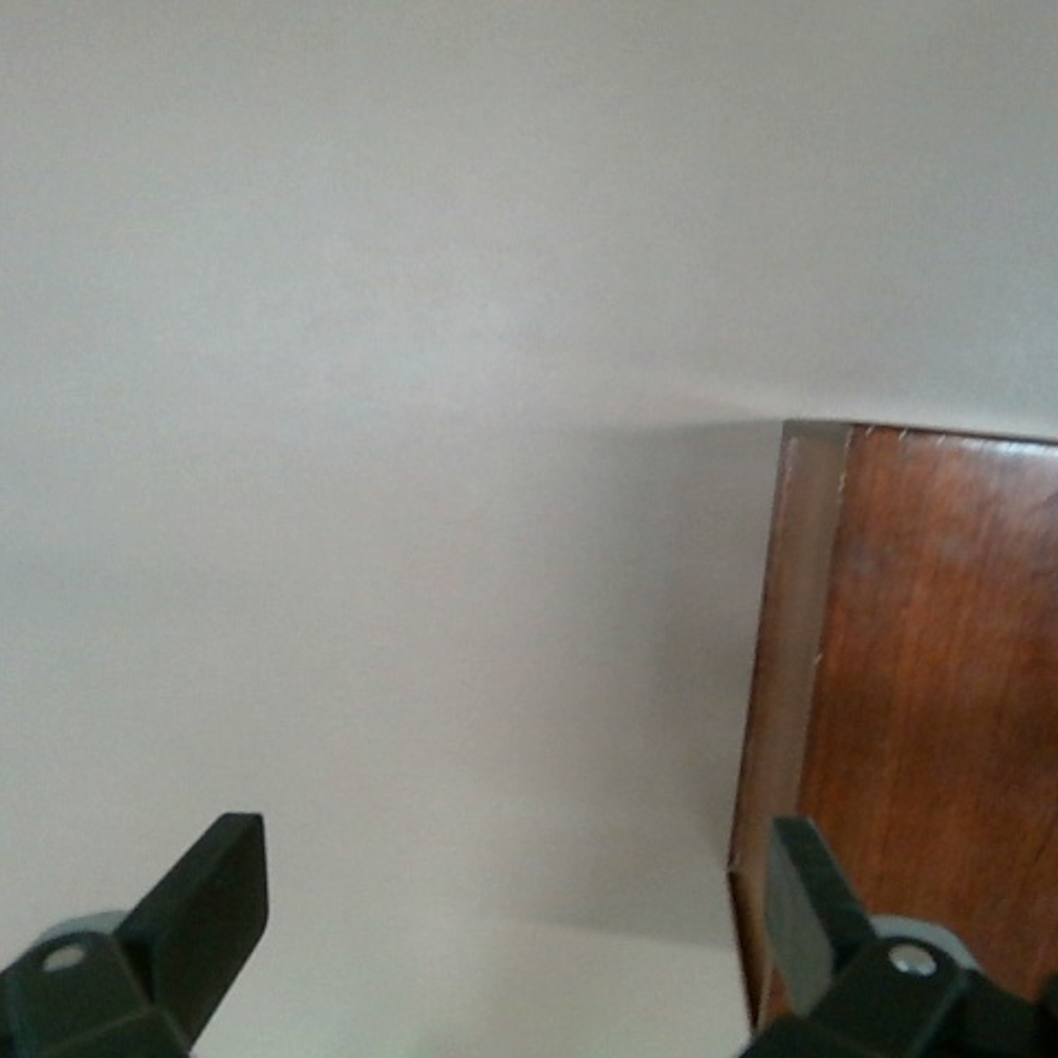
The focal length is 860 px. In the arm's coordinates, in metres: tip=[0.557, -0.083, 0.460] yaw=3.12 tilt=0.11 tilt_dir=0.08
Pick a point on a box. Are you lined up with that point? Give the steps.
Box: at (1026, 728)
Where the gripper would land: (624, 559)
Error right in the image ≈ 0.200 m
Error up in the image ≈ -0.056 m
Image right, in the arm's axes = (cos(yaw), sin(yaw)) = (cos(3.12), sin(3.12)) = (-1.000, 0.022)
Image up, in the arm's axes = (-sin(yaw), cos(yaw)) = (-0.022, -1.000)
Move = error right × image right + error up × image up = 0.200 × (-1.000, 0.022) + (-0.056) × (-0.022, -1.000) = (-0.199, 0.060) m
Goal = tip + move = (0.557, -0.083) + (-0.199, 0.060) = (0.358, -0.023) m
Length of the move = √((-0.199)² + 0.060²) = 0.208 m
Lined up (within 0.02 m)? 0.208 ≥ 0.02, so no
